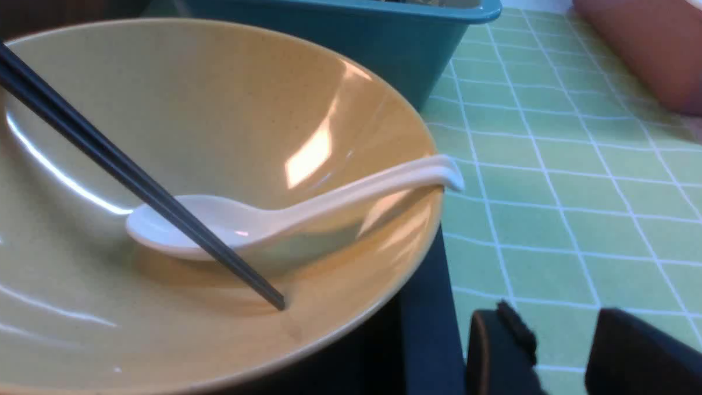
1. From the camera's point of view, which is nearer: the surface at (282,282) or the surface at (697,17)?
The surface at (282,282).
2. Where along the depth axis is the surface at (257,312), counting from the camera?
Approximately 24.5 centimetres.
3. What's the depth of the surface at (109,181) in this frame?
Approximately 28.1 centimetres.
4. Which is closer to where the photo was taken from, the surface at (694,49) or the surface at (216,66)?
The surface at (216,66).
